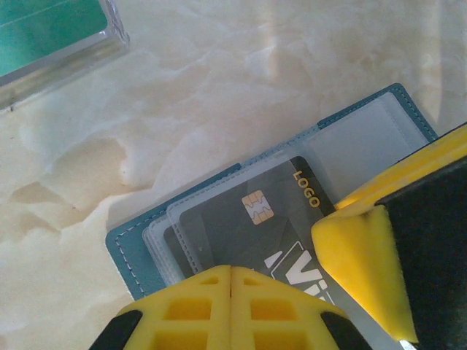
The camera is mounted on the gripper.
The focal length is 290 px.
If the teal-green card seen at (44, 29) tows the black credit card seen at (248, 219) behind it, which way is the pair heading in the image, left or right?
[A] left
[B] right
A
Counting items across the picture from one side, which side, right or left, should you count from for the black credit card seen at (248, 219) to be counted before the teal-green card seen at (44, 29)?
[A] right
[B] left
A
